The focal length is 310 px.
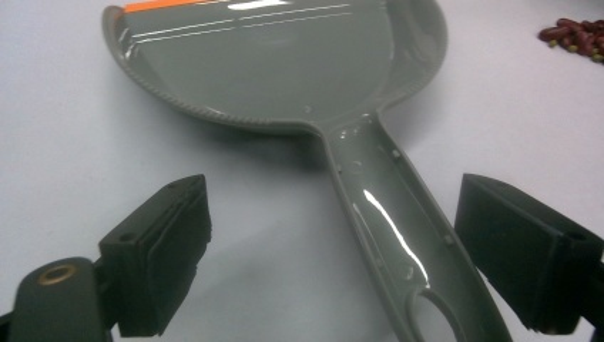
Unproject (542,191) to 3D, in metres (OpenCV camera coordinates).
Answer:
(0.115, 0.010, 0.148)

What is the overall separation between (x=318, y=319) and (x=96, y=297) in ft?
0.266

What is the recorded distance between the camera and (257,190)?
0.139m

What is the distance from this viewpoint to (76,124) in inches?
5.95

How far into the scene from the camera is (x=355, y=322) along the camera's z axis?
0.372 feet

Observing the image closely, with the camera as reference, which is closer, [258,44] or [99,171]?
[99,171]

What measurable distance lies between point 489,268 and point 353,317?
5.4cm

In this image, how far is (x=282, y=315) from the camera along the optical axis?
0.373 feet

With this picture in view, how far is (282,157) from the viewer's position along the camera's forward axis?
148 millimetres

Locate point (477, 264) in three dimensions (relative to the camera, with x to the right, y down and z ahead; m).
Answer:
(0.047, 0.025, 0.083)

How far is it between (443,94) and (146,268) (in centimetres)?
17.4

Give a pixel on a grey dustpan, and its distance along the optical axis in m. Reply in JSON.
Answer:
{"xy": [285, 64], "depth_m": 0.180}

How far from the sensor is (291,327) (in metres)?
0.112

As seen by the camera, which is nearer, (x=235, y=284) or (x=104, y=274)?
(x=104, y=274)

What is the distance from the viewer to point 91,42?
0.184m

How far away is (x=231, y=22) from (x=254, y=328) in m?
0.174

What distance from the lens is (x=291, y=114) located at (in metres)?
0.160

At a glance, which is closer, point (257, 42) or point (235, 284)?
point (235, 284)
